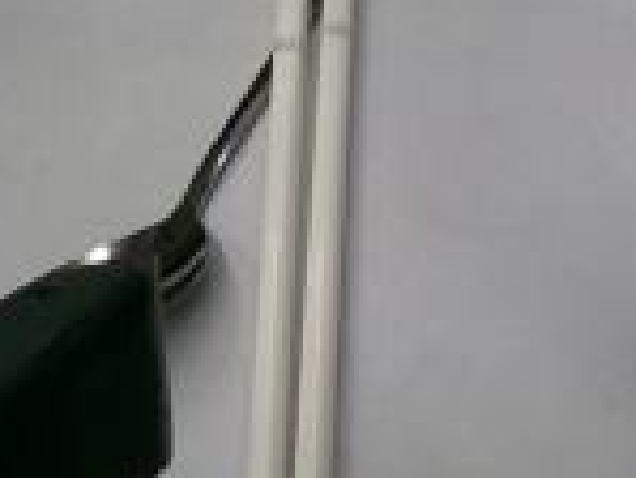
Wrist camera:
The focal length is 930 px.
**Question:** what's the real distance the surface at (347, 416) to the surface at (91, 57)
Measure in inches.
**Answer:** Approximately 5.5 inches.

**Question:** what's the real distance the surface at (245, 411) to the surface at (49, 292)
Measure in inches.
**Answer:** Approximately 3.4 inches.

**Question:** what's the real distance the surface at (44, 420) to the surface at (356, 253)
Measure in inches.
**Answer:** Approximately 4.4 inches.

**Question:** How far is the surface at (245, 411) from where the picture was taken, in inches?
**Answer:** Approximately 6.6 inches.

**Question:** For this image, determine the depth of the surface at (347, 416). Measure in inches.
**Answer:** Approximately 6.3 inches.

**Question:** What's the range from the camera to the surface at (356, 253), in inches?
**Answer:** Approximately 7.2 inches.

